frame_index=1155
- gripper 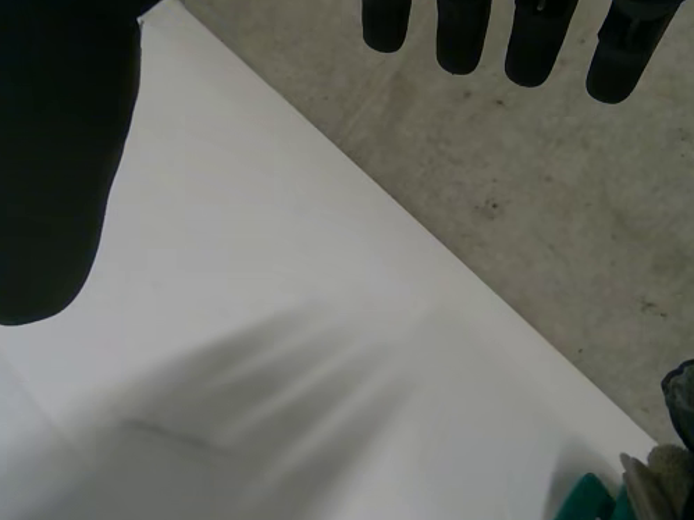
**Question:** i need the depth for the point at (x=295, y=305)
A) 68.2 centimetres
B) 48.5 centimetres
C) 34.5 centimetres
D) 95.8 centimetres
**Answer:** C)

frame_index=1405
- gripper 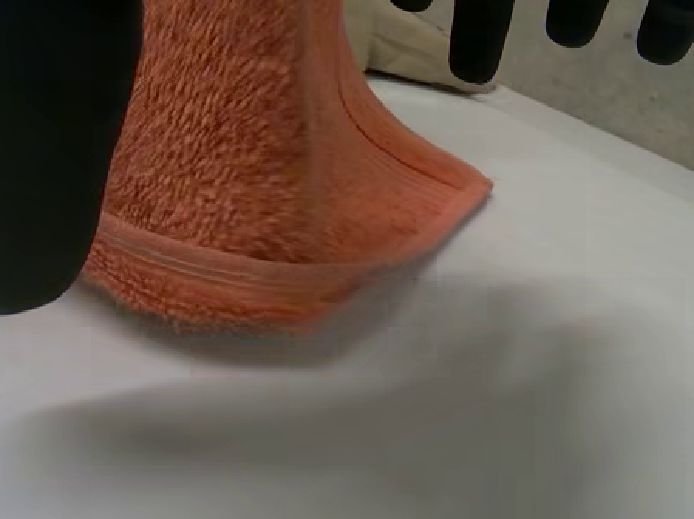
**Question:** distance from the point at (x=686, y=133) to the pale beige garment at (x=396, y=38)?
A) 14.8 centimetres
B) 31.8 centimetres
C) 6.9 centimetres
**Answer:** B)

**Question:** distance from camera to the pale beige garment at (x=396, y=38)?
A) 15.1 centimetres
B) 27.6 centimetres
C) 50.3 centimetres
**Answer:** C)

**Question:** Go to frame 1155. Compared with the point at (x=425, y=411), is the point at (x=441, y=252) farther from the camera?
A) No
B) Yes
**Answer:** B)

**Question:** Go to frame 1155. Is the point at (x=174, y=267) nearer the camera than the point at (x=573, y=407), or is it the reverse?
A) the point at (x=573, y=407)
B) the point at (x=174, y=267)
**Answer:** B)

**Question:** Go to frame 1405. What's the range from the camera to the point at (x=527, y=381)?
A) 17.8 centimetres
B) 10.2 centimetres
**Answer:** A)

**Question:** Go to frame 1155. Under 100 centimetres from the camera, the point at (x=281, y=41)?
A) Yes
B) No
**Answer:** A)

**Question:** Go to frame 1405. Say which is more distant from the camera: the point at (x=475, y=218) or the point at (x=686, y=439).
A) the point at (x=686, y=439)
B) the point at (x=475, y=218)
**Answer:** B)

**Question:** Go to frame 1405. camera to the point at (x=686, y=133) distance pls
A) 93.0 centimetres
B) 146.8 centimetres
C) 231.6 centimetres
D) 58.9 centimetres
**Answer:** D)

